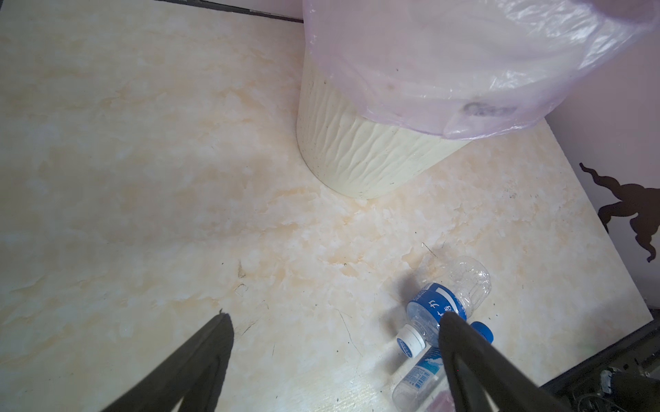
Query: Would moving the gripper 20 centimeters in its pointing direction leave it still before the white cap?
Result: No
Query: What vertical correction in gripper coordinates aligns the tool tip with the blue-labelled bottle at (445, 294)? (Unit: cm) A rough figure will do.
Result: Down by 16 centimeters
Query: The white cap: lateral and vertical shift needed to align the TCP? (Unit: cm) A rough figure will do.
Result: Right by 10 centimeters; down by 19 centimeters
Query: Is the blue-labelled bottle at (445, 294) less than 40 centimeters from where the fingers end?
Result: Yes
